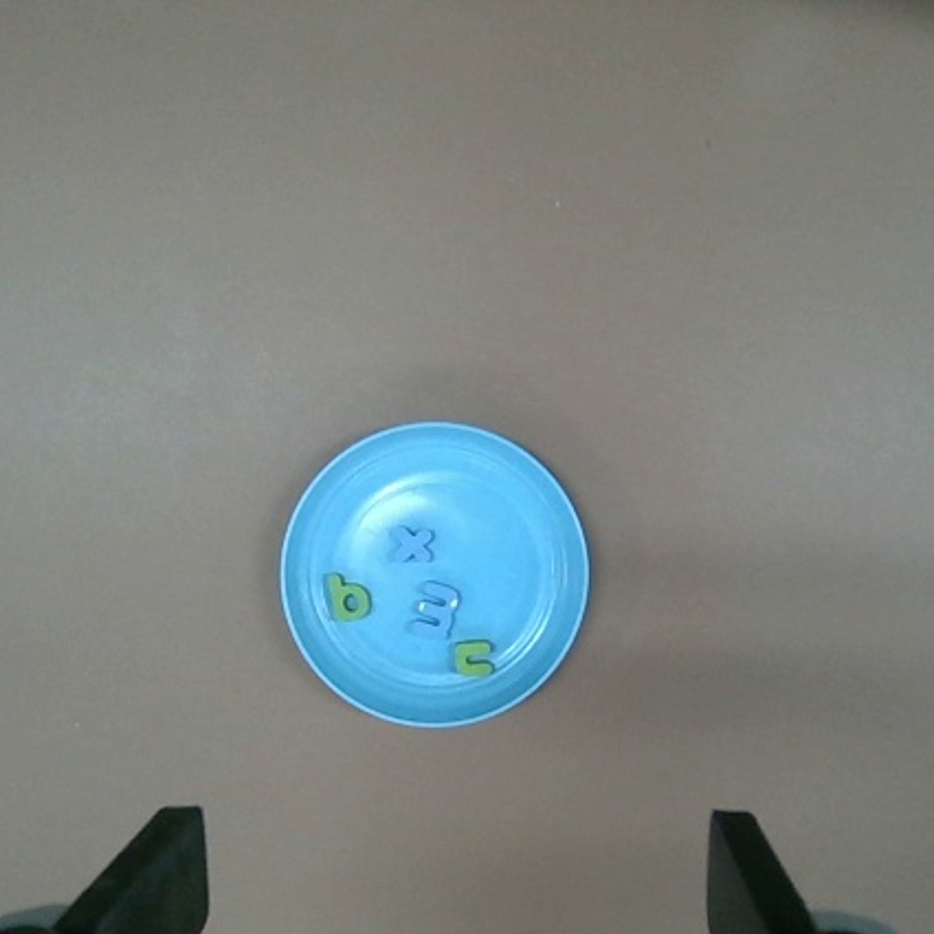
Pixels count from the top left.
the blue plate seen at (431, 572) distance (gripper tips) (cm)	41.4
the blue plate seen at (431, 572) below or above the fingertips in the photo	above
